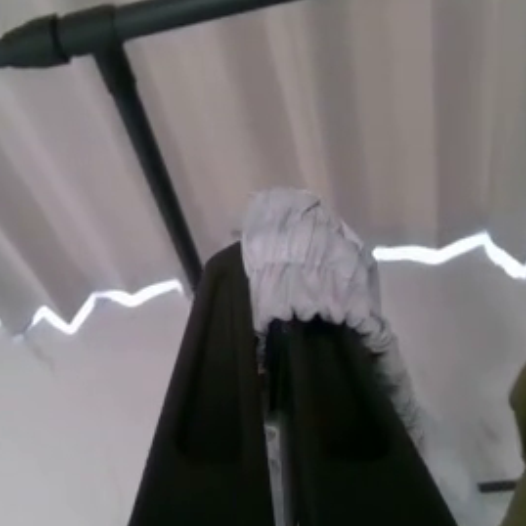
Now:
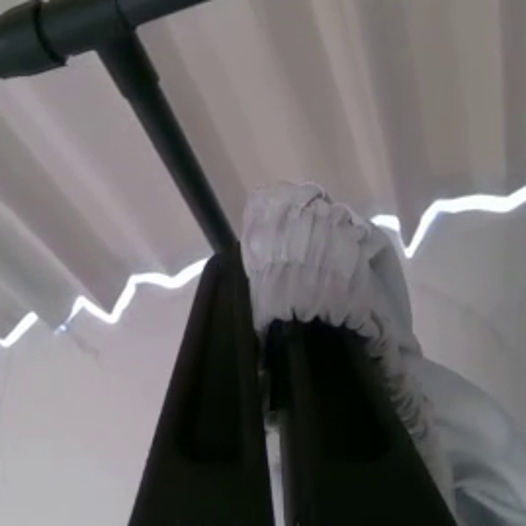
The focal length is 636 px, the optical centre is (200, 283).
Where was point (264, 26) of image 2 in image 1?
[233, 73]
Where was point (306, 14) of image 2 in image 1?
[269, 67]
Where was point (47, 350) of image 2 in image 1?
[5, 357]
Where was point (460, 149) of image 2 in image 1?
[398, 201]
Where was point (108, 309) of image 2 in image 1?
[67, 321]
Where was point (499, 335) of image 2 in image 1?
[422, 368]
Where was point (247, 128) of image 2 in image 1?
[211, 162]
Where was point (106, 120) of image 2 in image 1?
[85, 141]
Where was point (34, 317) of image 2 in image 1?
out of view
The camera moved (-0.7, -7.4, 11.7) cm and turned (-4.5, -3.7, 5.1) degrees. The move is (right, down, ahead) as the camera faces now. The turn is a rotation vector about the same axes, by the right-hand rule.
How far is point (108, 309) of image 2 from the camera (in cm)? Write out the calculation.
Same point in image 1: (67, 321)
Lens distortion: small
Without the rotation = (67, 321) rotated by (4.5, 3.7, -5.1) degrees = (111, 281)
Shift in y = 281 − 309 = -28 px
Pixels from centre = 281 − 283 = -2 px
Depth = (focal length × move down − pixels from centre × move ahead) / shift = (636 × (-7.4) − (-2) × 11.7) / (-28) = (-4706.4 − (-23.4)) / (-28) = -4683 / (-28) = 167.2 cm
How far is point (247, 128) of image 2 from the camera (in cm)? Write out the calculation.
Same point in image 1: (211, 162)
Lens distortion: small
Without the rotation = (211, 162) rotated by (4.5, 3.7, -5.1) degrees = (239, 107)
Shift in y = 107 − 128 = -21 px
Pixels from centre = 107 − 283 = -176 px
Depth = (focal length × move down − pixels from centre × move ahead) / shift = (636 × (-7.4) − (-176) × 11.7) / (-21) = (-4706.4 − (-2059.2)) / (-21) = -2647.2 / (-21) = 126.1 cm
